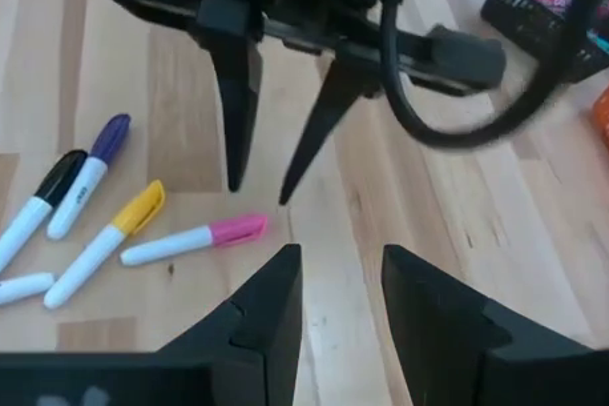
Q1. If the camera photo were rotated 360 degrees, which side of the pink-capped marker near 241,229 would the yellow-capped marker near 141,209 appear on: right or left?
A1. left

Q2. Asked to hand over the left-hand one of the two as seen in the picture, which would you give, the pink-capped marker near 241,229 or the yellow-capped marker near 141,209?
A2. the yellow-capped marker

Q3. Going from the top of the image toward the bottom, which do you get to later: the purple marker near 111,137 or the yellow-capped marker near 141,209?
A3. the yellow-capped marker

